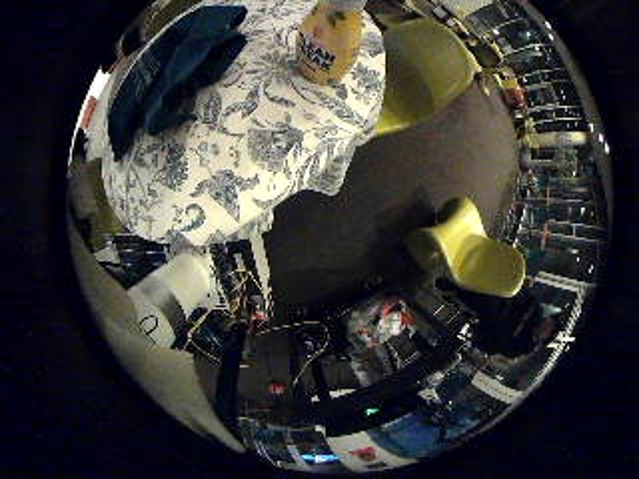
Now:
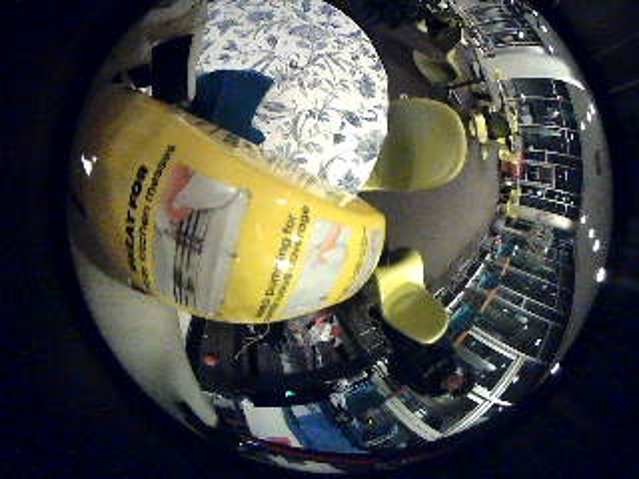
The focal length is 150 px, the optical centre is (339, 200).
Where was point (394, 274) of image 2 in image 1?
[453, 231]
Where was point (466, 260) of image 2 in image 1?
[510, 205]
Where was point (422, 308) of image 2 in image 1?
[494, 258]
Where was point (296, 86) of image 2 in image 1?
[273, 20]
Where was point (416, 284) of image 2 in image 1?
[479, 235]
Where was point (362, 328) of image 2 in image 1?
[435, 305]
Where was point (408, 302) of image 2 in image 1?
[477, 255]
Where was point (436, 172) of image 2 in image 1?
[451, 83]
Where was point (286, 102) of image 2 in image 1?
[266, 29]
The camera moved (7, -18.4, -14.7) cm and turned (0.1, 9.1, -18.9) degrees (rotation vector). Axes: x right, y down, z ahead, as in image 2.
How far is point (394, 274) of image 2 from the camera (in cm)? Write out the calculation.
Match in image 1: (453, 231)
Lens distortion: too large to triangulate
Depth by eye: about 110.2 cm
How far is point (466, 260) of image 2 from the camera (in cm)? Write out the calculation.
Match in image 1: (510, 205)
Lens distortion: too large to triangulate
Depth by eye: about 248.1 cm
